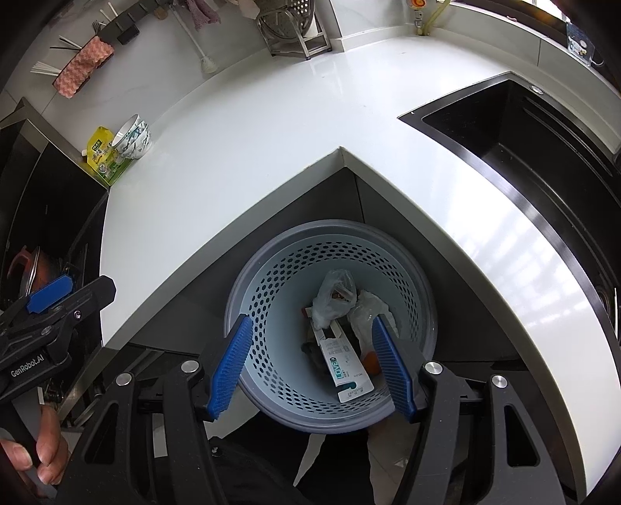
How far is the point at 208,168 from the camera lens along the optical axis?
0.335 m

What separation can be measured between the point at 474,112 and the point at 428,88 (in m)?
0.101

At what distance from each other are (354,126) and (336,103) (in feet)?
0.257

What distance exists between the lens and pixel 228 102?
1.438ft

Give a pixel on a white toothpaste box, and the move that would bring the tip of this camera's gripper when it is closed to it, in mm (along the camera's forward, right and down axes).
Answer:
(346, 365), offset (222, 53, 123)

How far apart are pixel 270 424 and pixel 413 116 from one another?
0.630 m

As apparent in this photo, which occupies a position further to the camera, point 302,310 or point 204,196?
point 302,310

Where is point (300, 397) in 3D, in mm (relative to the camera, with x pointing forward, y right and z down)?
(307, -16, 191)

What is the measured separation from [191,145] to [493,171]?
510mm

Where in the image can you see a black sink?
(516,128)

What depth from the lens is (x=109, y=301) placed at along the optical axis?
113 mm

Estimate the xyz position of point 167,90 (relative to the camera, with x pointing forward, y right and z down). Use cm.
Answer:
(46.5, -42.5, -51.6)

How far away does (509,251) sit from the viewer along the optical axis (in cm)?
16.4

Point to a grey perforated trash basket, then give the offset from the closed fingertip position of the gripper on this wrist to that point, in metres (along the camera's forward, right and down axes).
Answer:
[423,307], offset (0.116, 0.125, 0.011)

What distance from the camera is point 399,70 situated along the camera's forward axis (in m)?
0.320

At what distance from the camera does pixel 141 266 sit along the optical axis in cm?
29.9

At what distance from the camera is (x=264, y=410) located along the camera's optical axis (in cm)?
24.0

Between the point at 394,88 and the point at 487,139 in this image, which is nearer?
the point at 394,88

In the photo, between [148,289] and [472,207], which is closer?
[472,207]

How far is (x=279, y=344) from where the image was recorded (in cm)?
40.3
